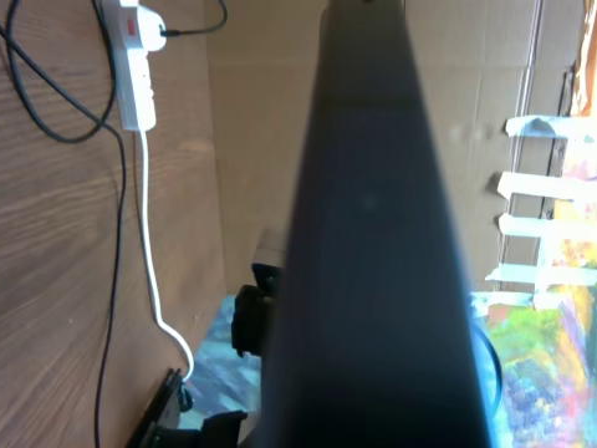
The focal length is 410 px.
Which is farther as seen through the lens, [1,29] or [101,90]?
[101,90]

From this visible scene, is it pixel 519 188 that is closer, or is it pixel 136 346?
pixel 136 346

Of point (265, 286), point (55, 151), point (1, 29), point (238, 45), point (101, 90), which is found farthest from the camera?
point (238, 45)

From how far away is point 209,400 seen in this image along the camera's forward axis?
123.9 centimetres

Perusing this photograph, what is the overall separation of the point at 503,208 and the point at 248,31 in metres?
0.77

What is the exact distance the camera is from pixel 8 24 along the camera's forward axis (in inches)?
14.25

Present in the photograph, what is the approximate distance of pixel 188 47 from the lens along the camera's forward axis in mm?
817

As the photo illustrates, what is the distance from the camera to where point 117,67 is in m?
0.53

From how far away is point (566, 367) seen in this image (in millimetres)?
1152

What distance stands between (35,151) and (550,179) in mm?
1075

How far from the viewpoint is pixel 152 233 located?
653mm

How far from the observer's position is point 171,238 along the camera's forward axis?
72.9 cm

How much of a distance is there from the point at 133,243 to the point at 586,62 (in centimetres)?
105.0

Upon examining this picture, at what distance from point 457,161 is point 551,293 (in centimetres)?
48.2

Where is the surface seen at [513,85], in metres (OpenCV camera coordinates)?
(0.514, -0.333, 0.929)

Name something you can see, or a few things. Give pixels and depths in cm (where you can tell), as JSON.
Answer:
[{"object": "dark slab", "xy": [377, 249]}, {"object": "charger", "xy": [46, 118], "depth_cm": 41.0}, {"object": "white socket", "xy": [137, 69], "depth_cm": 54.2}]

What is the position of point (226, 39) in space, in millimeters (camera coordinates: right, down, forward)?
(-163, -426, 943)

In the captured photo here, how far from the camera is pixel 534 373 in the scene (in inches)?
45.85
